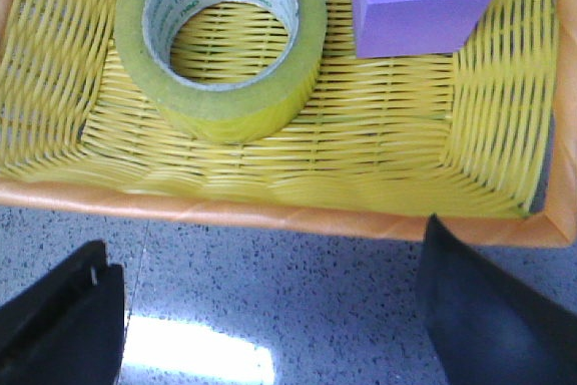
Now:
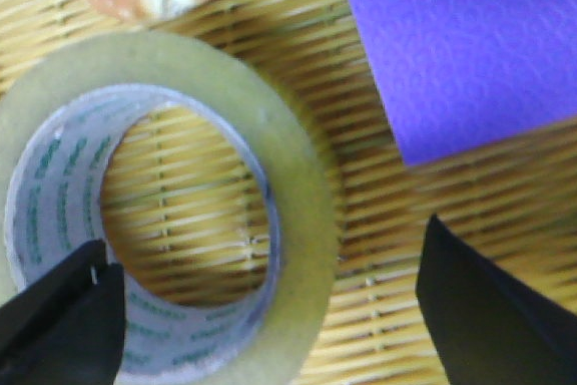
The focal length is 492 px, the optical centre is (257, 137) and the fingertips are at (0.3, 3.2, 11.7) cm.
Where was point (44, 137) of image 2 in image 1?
out of view
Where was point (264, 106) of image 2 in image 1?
out of view
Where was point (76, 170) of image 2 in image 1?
[178, 5]
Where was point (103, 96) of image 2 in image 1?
out of view
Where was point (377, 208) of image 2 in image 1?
[334, 84]
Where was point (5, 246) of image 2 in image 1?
[144, 4]
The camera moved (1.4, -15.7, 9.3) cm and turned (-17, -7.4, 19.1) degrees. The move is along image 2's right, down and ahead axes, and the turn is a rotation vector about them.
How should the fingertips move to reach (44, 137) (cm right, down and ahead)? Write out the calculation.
In image 1: out of view, so can't triangulate
Depth: about 14.3 cm
Right of the camera = (x - centre x) * depth / focal length = (44 - 257) * 14.3 / 492 = -6.2 cm
Down from the camera = (y - centre y) * depth / focal length = (137 - 137) * 14.3 / 492 = 0.0 cm
Offset = (right, down, depth) - fingertips = (-6.2, 0.0, 14.3) - (0.3, 3.2, 11.7) = (-6.5, -3.2, 2.6) cm
Between the fingers? no
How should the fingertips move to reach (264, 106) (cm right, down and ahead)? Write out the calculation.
In image 1: out of view, so can't triangulate
Depth: about 12.7 cm
Right of the camera = (x - centre x) * depth / focal length = (264 - 257) * 12.7 / 492 = 0.2 cm
Down from the camera = (y - centre y) * depth / focal length = (106 - 137) * 12.7 / 492 = -0.8 cm
Offset = (right, down, depth) - fingertips = (0.2, -0.8, 12.7) - (0.3, 3.2, 11.7) = (-0.1, -4.0, 1.0) cm
Between the fingers? no
